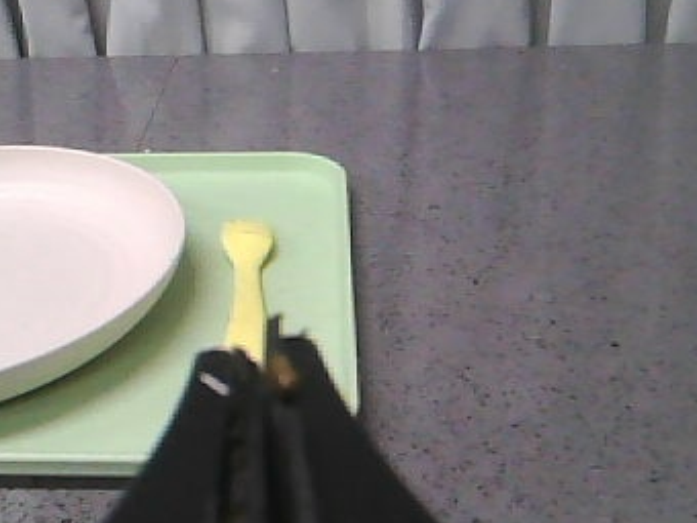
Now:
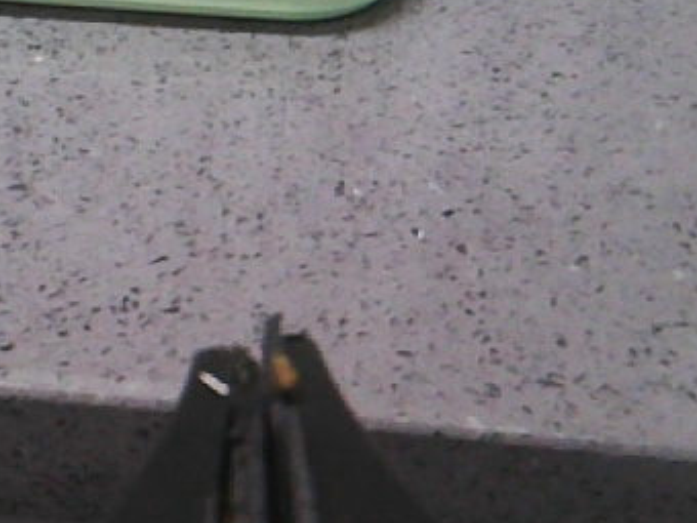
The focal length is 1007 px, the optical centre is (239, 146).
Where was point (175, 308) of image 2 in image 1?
out of view
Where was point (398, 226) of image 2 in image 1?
out of view
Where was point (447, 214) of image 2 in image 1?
out of view
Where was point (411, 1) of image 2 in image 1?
hidden
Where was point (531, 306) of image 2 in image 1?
out of view
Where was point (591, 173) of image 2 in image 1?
out of view
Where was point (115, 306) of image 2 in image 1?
out of view
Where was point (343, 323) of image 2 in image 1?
out of view
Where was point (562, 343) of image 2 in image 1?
out of view
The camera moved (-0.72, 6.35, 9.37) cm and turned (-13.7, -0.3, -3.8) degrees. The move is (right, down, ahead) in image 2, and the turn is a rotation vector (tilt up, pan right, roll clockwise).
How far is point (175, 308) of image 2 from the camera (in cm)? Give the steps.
Same point in image 1: out of view, so can't triangulate
Depth ≈ 19.0 cm
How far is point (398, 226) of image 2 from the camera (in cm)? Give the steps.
Same point in image 1: out of view, so can't triangulate
Depth ≈ 21.0 cm
